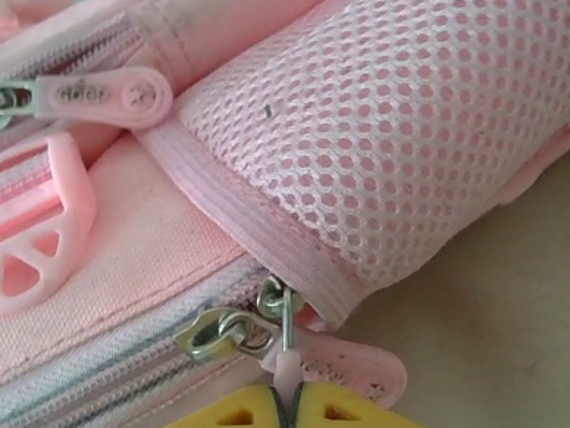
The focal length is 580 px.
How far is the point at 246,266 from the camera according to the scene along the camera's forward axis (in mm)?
112

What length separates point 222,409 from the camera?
8.2 cm

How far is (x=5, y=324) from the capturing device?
0.379 feet

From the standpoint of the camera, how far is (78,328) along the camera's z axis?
0.11 metres

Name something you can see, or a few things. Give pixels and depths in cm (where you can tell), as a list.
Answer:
- mesh pocket [410,91]
- zip slider [222,333]: 10.7 cm

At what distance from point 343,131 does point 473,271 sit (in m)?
0.14

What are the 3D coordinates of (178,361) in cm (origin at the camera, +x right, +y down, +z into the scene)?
(-2.1, 2.8, 11.2)

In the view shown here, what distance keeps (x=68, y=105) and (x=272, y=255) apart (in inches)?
2.12

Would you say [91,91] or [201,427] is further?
[91,91]

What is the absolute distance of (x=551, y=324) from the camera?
0.19m

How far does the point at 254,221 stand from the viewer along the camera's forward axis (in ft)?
0.37

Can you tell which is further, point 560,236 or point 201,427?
point 560,236

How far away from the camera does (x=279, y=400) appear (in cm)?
8.6

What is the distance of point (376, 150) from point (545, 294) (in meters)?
0.12

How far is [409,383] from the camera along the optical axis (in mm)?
234

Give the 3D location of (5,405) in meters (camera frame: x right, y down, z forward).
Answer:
(-0.053, 0.036, 0.109)
